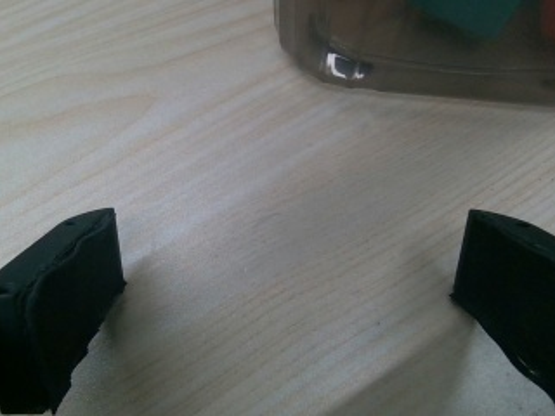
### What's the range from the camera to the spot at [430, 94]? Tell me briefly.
The estimated depth of the spot at [430, 94] from the camera is 135 mm.

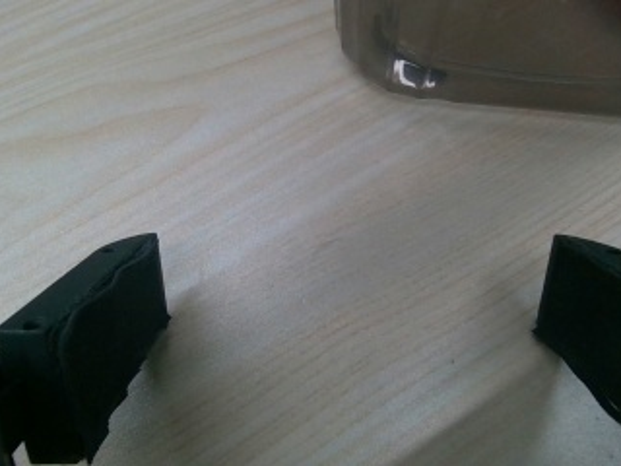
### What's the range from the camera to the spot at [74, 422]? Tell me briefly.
The estimated depth of the spot at [74, 422] from the camera is 62 mm.

